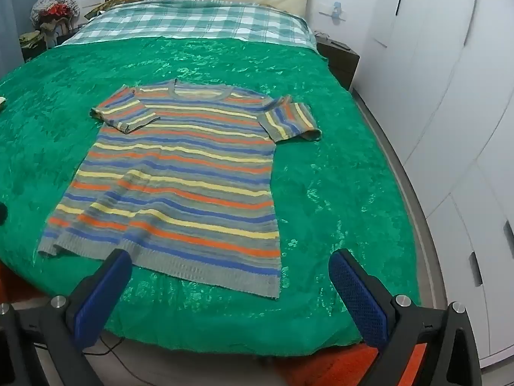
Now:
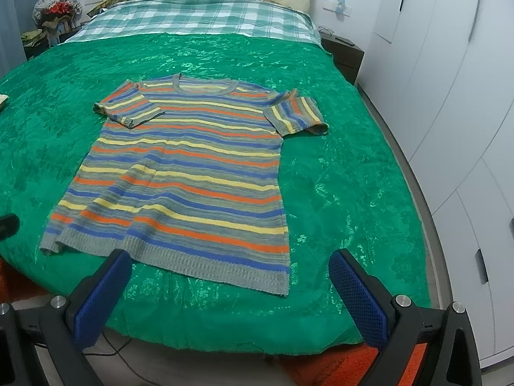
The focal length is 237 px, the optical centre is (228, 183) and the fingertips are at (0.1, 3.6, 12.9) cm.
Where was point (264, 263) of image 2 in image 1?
[256, 267]
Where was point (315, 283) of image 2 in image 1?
[306, 286]
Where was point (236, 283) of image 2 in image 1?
[229, 286]
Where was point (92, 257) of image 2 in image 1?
[89, 260]
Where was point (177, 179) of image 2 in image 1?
[171, 185]
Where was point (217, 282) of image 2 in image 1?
[210, 284]
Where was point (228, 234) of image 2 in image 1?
[221, 239]
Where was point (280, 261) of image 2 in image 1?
[272, 265]
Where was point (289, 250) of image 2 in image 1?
[280, 254]
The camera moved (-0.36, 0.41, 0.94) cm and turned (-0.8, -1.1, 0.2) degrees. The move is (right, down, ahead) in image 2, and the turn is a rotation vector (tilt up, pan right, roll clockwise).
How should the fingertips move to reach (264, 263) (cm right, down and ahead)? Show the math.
Match in image 1: (256, 267)
Lens distortion: small
With the camera's turn undone = (256, 267) rotated by (0.8, 1.1, -0.2) degrees = (261, 263)
Shift in x = 261 − 264 = -3 px, too small to triangulate
Depth by eye ≈ 29.1 cm
Right of the camera ≈ 4.7 cm
Down from the camera ≈ 10.3 cm
From the fingertips = (right, down, depth) − fingertips = (4.7, 10.3, 29.1) − (0.1, 3.6, 12.9) = (4.6, 6.7, 16.2) cm
Would the fingertips close on that exact spot? no
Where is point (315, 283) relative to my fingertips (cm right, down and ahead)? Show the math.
Match in image 1: (306, 286)
Lens distortion: too large to triangulate
Depth by eye ≈ 27.2 cm
Right of the camera ≈ 11.3 cm
Down from the camera ≈ 12.9 cm
From the fingertips = (right, down, depth) − fingertips = (11.3, 12.9, 27.2) − (0.1, 3.6, 12.9) = (11.2, 9.3, 14.3) cm
Would the fingertips close on that exact spot? no
